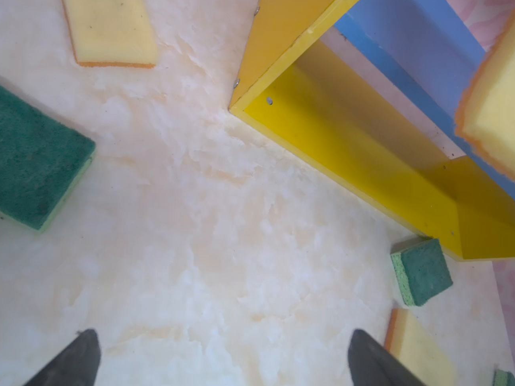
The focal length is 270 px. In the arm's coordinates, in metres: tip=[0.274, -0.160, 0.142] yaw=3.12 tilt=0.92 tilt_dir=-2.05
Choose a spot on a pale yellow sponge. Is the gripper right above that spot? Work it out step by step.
Pale yellow sponge: at (108, 18)
Going straight down, the gripper lands at: (128, 317)
Gap right in the image ≈ -0.047 m
Gap up in the image ≈ 0.229 m
Image right, in the arm's axes = (cos(yaw), sin(yaw)) = (cos(3.12), sin(3.12)) = (-1.000, 0.022)
Image up, in the arm's axes = (-sin(yaw), cos(yaw)) = (-0.022, -1.000)
Move = gap right · image right + gap up · image up = -0.047 · (-1.000, 0.022) + 0.229 · (-0.022, -1.000) = (0.042, -0.230) m
Target = tip + move = (0.274, -0.160) + (0.042, -0.230) = (0.316, -0.390) m
Length of the move = √(0.042² + (-0.230)²) = 0.234 m
Lined up (within 0.02 m)? 0.234 ≥ 0.02, so no
